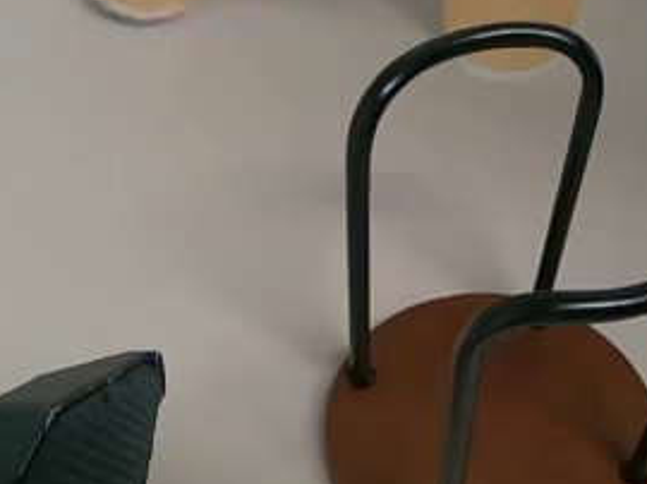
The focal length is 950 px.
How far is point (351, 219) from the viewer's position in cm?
24.6

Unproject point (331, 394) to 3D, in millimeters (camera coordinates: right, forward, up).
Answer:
(3, 298, -49)

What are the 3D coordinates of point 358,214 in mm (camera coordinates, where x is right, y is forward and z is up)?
(9, 244, 7)

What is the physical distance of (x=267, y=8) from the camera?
439 mm

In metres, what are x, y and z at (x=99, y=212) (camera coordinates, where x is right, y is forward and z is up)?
(-0.083, 0.360, 0.011)

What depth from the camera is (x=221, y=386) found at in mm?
307

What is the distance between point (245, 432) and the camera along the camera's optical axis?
0.296 m

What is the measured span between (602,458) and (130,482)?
0.707ft

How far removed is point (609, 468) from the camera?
27.5 cm

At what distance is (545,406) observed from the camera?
0.290 metres

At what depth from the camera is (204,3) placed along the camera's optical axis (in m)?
0.442

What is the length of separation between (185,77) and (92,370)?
32.9 centimetres

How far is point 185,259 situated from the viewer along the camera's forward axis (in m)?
0.342

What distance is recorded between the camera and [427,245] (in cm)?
34.3
